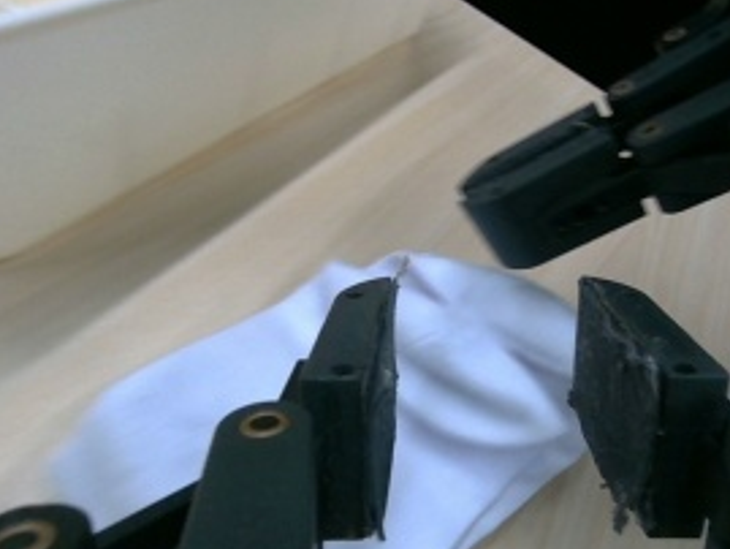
> how far away is the point at x=147, y=487 from the camera in this shot
About 14.6 centimeters.
> I need to know: is the point at x=88, y=118 nearer the camera than the point at x=302, y=194 is? Write 1 for yes and 0 for no.
1
> What is the distance between the camera and the point at x=649, y=101?
About 13.4 centimeters.
> Under 30 centimeters from the camera, the point at x=525, y=216? Write 1 for yes and 0 for no.
1
> How far is the point at x=299, y=69 from me, looking through this camera?
About 24.7 centimeters.
> In this picture, how far from the camera is the point at x=373, y=512?
About 7.6 centimeters.
> Length of the straight line joining the point at x=649, y=101 and the point at x=302, y=194?
About 13.8 centimeters.
